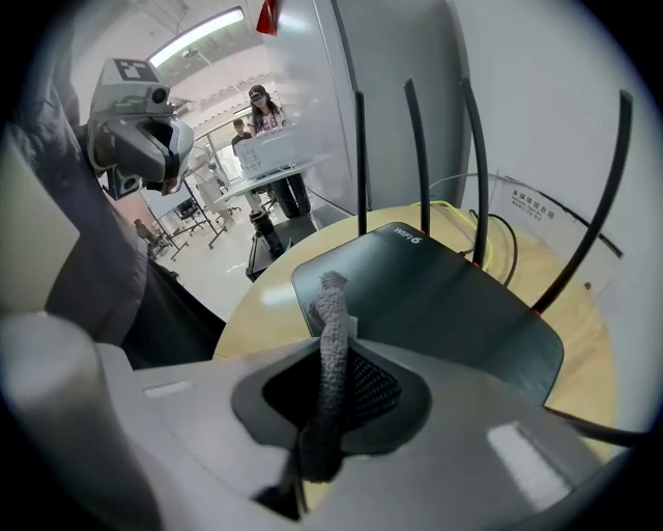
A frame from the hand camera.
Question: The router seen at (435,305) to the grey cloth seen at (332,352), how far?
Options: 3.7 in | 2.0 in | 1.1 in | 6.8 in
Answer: 3.7 in

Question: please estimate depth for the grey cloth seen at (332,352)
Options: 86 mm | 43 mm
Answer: 86 mm

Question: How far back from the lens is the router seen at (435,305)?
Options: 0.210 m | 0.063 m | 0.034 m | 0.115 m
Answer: 0.115 m

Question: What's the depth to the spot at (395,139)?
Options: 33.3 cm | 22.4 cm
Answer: 33.3 cm

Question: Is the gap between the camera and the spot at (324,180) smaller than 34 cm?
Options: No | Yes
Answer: No

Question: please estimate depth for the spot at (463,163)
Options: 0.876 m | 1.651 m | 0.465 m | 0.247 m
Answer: 0.465 m

